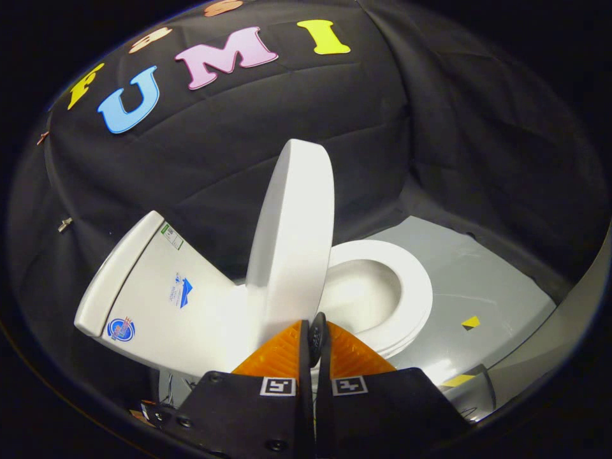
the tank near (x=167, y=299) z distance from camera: 0.284 meters
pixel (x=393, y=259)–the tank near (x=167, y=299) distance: 0.456 meters
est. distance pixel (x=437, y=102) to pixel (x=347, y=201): 0.697 meters
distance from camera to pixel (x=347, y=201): 0.940 meters
